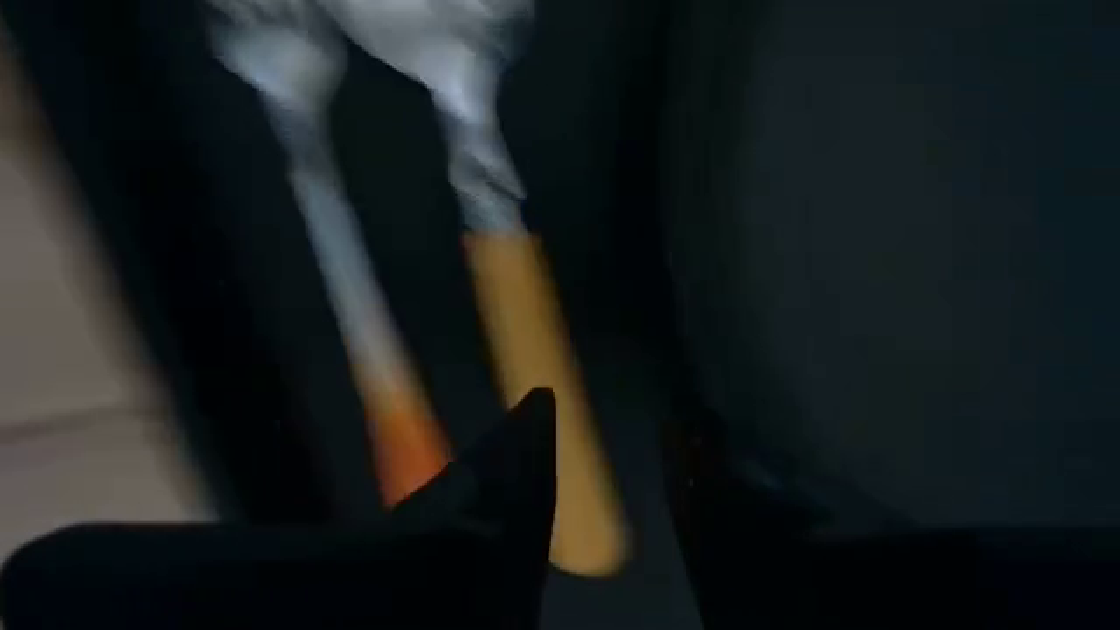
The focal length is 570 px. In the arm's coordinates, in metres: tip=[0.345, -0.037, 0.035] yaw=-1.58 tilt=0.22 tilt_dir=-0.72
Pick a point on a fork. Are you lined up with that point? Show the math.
Fork: at (394, 429)
Going straight down, the gripper lands at: (580, 365)
Offset right in the picture: about -0.050 m
Offset up in the picture: about -0.016 m
Picture right, in the arm's axes = (cos(yaw), sin(yaw)) = (cos(-1.58), sin(-1.58)) = (-0.009, -1.000)
Picture up, in the arm's axes = (-sin(yaw), cos(yaw)) = (1.000, -0.009)
Move = offset right * picture right + offset up * picture up = -0.050 * (-0.009, -1.000) + (-0.016) * (1.000, -0.009) = (-0.016, 0.050) m
Target = tip + move = (0.345, -0.037) + (-0.016, 0.050) = (0.329, 0.013) m
Length of the move = sqrt((-0.016)^2 + 0.050^2) = 0.052 m
Lined up (within 0.02 m)? 0.052 >= 0.02, so no
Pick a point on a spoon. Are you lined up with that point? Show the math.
Spoon: at (517, 324)
Going straight down, the gripper lands at: (580, 365)
Offset right in the picture: about -0.016 m
Offset up in the picture: about 0.012 m
Picture right, in the arm's axes = (cos(yaw), sin(yaw)) = (cos(-1.58), sin(-1.58)) = (-0.009, -1.000)
Picture up, in the arm's axes = (-sin(yaw), cos(yaw)) = (1.000, -0.009)
Move = offset right * picture right + offset up * picture up = -0.016 * (-0.009, -1.000) + 0.012 * (1.000, -0.009) = (0.012, 0.016) m
Target = tip + move = (0.345, -0.037) + (0.012, 0.016) = (0.357, -0.021) m
Length of the move = sqrt(0.012^2 + 0.016^2) = 0.02000 m
Lined up (within 0.02 m)? 0.02000 >= 0.02, so no
